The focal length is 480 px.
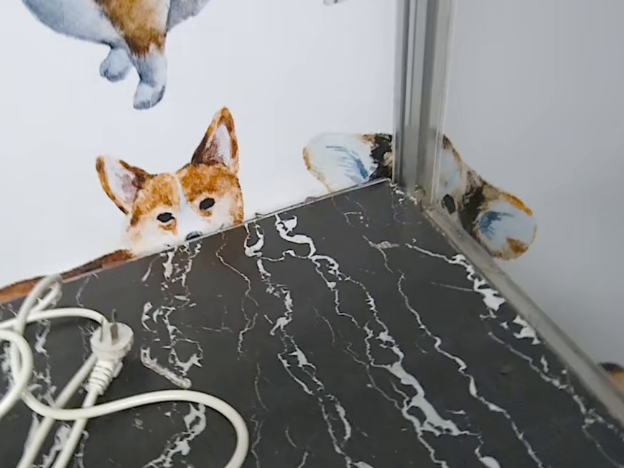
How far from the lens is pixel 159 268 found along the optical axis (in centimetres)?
47.2

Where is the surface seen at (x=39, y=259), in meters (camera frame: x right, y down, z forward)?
(-0.301, 0.025, 0.484)

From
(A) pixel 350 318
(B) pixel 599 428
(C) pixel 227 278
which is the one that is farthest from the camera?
(C) pixel 227 278

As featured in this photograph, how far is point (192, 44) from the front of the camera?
0.450 m

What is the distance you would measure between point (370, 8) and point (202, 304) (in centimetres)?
30.3

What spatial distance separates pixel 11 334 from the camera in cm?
31.8

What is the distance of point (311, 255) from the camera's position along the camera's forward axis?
467mm

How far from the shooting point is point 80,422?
328 millimetres

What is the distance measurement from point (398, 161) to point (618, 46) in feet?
0.792

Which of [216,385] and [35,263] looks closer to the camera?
[216,385]

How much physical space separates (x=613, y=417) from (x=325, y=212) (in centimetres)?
28.2

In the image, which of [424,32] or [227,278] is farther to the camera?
[424,32]

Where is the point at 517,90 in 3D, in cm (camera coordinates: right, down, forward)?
(15.6, -10.4, 44.3)

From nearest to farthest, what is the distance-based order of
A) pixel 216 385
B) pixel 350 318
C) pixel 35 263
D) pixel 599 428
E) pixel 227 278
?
pixel 599 428
pixel 216 385
pixel 350 318
pixel 227 278
pixel 35 263

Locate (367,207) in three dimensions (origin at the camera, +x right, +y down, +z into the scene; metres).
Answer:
(0.050, -0.023, 0.517)

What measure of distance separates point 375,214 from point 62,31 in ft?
1.087

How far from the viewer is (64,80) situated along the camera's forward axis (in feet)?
1.377

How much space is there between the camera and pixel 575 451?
31.3 cm

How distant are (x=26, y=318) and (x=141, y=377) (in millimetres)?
143

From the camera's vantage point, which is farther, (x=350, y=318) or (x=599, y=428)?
(x=350, y=318)

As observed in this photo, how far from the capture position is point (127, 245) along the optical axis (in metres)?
0.516

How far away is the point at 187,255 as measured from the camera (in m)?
0.485

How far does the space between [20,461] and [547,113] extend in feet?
1.537
